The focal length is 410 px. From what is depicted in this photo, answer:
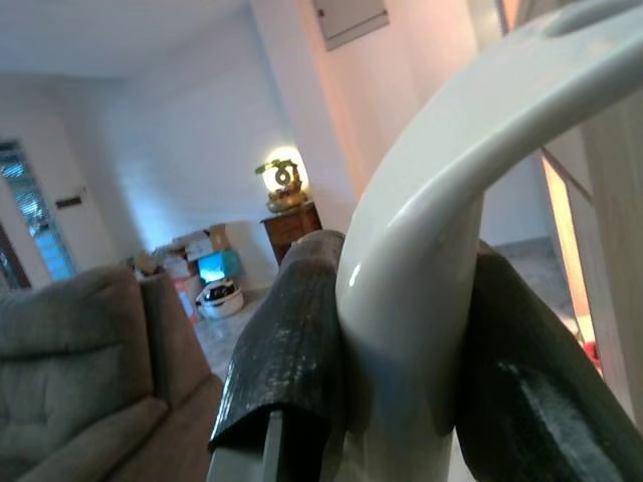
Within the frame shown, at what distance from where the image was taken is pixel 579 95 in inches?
2.46

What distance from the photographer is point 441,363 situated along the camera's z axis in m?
0.061

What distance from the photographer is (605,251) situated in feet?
2.326

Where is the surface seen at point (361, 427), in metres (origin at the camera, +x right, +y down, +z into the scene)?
(0.007, 0.032, 0.068)

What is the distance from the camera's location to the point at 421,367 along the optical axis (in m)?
0.060

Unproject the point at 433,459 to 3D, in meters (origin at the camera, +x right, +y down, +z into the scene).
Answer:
(0.020, 0.041, 0.073)

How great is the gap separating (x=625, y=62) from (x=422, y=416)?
0.062m

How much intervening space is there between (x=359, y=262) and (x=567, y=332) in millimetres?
34

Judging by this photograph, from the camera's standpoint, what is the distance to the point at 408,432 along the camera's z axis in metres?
0.068

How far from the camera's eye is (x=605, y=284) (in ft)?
2.398

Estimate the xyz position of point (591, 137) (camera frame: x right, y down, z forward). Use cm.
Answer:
(43.9, -15.9, 66.3)

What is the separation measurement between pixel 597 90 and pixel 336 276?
0.049 metres

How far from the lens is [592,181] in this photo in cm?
68.2

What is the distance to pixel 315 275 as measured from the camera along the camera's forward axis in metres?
0.069

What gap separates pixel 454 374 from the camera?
0.206 ft

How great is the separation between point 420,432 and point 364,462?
12 mm
